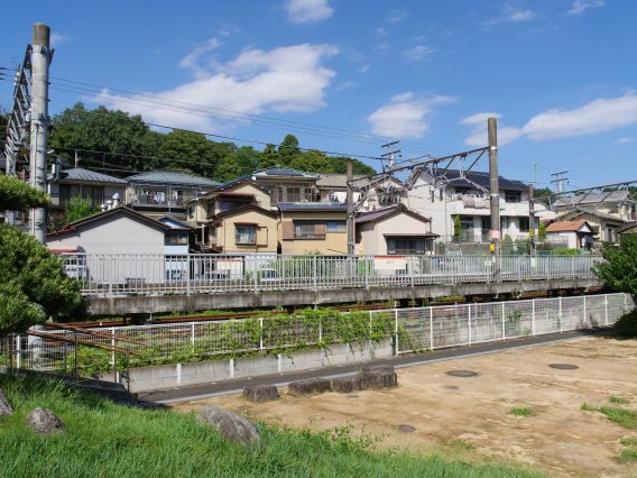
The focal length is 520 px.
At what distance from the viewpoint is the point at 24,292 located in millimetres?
6618

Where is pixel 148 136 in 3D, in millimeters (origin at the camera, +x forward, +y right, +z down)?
(60465, -19896, -12014)

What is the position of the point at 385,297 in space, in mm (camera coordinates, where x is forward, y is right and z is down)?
(17802, 2307, 2036)

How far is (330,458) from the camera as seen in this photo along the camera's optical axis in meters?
5.73

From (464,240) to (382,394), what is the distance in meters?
36.8

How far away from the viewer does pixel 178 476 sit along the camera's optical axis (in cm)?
428

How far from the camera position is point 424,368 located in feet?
48.3

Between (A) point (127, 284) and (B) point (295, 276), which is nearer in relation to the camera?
(A) point (127, 284)

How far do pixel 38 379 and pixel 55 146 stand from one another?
5161 cm

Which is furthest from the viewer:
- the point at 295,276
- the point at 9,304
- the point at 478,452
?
the point at 295,276

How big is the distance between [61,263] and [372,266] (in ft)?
40.4

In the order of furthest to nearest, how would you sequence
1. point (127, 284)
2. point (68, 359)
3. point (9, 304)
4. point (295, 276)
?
point (295, 276), point (127, 284), point (68, 359), point (9, 304)

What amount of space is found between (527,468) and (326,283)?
402 inches

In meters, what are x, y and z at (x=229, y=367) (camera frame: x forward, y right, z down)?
(13.21, -2.28, 3.29)

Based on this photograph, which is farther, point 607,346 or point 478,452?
point 607,346

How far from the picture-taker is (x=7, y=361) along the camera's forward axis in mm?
10520

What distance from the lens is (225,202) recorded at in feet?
129

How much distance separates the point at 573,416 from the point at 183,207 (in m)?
38.5

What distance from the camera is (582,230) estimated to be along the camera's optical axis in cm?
5341

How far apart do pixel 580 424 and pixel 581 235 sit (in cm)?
5011

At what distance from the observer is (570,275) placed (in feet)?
80.6

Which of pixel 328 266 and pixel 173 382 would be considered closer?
pixel 173 382

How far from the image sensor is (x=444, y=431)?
8.87 metres
